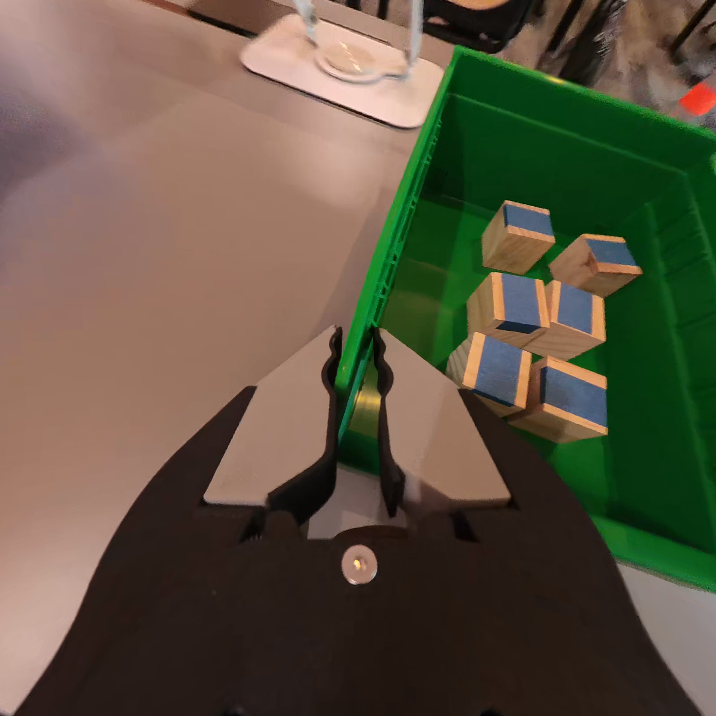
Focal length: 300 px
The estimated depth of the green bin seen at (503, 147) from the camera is 25.2 centimetres.
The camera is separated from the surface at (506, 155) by 25.6 centimetres.
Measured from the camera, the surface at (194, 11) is 38.1 centimetres away.
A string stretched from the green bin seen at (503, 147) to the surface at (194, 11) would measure 44.1 centimetres.
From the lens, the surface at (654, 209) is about 24.7 centimetres away.
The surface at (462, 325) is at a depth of 23.9 centimetres.
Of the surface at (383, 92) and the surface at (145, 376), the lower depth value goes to the surface at (145, 376).
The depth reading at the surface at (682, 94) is 241.6 centimetres.
